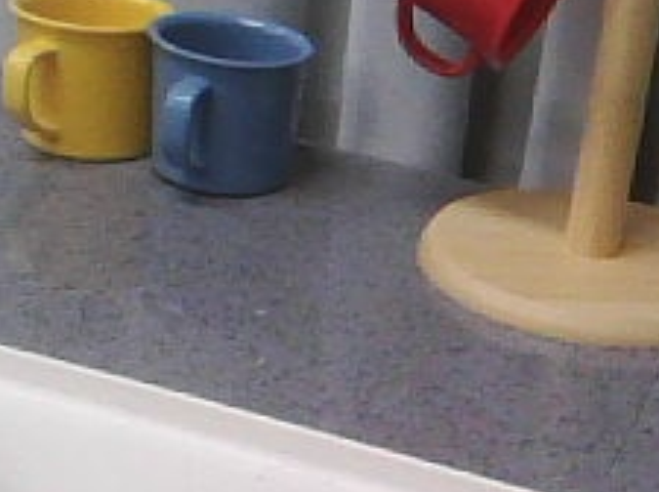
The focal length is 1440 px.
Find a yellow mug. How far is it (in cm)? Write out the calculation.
Position in the image: (80, 65)
Edge pixels: (3, 64), (149, 78)
Apparent span = sqrt((149 - 3)^2 + (78 - 64)^2) = 147 px
Real span ≈ 6.5 cm
Depth = focal length * real span / apparent span = 1440 * 6.5 / 147 = 63.7 cm
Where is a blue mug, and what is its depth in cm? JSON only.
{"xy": [229, 71], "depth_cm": 63.6}
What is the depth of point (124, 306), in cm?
54.9
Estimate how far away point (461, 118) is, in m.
0.73
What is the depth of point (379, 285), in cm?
59.7
